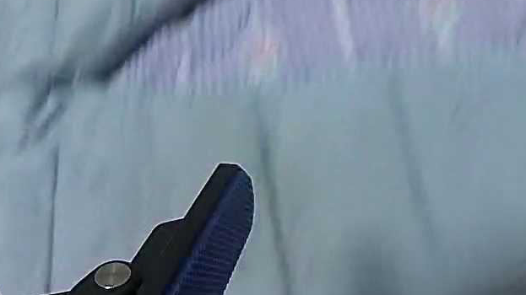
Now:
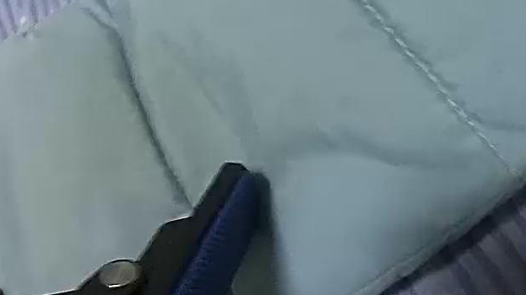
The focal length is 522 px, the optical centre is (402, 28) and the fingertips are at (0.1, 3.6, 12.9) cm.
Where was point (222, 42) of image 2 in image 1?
[333, 183]
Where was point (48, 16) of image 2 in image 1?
[206, 83]
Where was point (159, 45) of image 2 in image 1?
[292, 166]
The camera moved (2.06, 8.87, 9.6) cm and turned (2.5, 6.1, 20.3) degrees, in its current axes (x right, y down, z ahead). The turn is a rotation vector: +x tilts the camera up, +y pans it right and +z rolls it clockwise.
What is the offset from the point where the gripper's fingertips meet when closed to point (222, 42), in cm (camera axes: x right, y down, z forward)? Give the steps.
Match in image 1: (333, 183)
Lens distortion: small
Without the rotation = (333, 183) rotated by (-2.5, -6.1, -20.3) degrees = (340, 235)
Parallax in y = 235 - 42 = 193 px
Pixels from centre = 235 - 28 = 207 px
Depth = (focal length * move down - pixels from centre * move ahead) / parallax = (522 * 8.87 - 207 * 9.6) / 193 = (4630.14 - 1987.2) / 193 = 2642.94 / 193 = 13.7 cm
Right of the camera: about -5.0 cm
Down from the camera: about 0.4 cm
From the fingertips = (right, down, depth) - fingertips = (-5.0, 0.4, 13.7) - (0.1, 3.6, 12.9) = (-5.1, -3.2, 0.8) cm
Between the fingers? no
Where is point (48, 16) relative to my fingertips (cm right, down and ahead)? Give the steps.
Match in image 1: (206, 83)
Lens distortion: too large to triangulate
Depth by eye: about 16.4 cm
Right of the camera: about -13.4 cm
Down from the camera: about -0.5 cm
From the fingertips = (right, down, depth) - fingertips = (-13.4, -0.5, 16.4) - (0.1, 3.6, 12.9) = (-13.5, -4.1, 3.5) cm
Between the fingers? no
